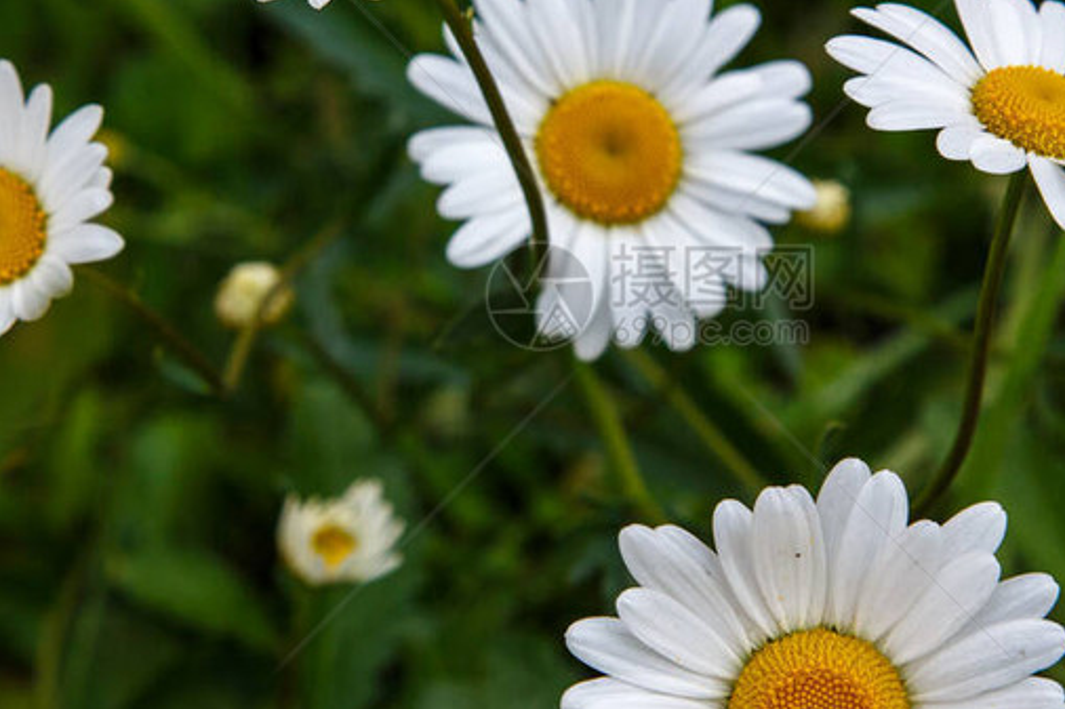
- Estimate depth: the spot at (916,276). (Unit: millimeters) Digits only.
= 333
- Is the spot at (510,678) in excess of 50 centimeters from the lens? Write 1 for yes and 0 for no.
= 0
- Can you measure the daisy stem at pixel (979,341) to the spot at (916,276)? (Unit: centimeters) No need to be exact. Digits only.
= 11
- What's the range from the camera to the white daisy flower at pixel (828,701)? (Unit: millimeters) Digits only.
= 210
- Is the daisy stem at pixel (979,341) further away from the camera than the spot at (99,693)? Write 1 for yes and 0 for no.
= 0
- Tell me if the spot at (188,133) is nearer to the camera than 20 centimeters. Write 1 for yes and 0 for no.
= 0
